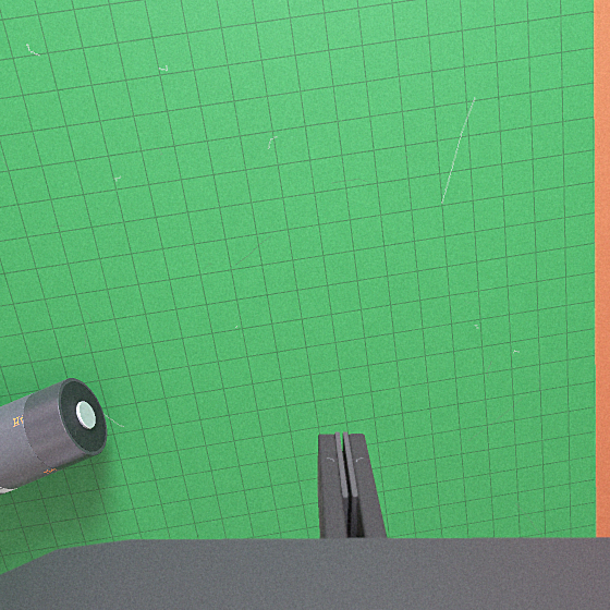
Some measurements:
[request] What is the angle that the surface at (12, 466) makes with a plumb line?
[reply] About 80°.
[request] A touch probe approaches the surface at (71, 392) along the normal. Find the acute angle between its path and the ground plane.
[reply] About 0°.
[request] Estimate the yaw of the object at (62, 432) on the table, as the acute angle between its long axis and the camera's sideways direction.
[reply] About 23°.
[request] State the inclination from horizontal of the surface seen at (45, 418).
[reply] About 33°.
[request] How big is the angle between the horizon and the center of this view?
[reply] About 75°.
